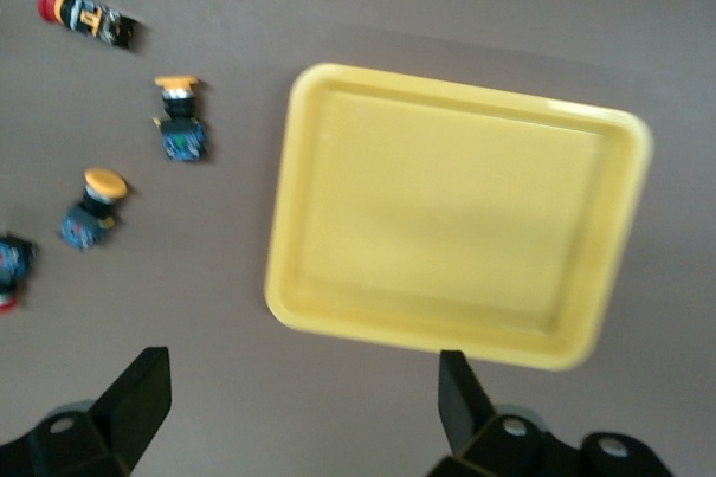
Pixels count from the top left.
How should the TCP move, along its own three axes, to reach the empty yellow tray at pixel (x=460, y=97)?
right 12.6 cm; up 11.9 cm; forward 27.7 cm

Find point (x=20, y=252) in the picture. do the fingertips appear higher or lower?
lower

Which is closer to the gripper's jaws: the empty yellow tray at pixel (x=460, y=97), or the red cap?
empty yellow tray

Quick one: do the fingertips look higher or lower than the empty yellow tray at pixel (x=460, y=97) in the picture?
lower

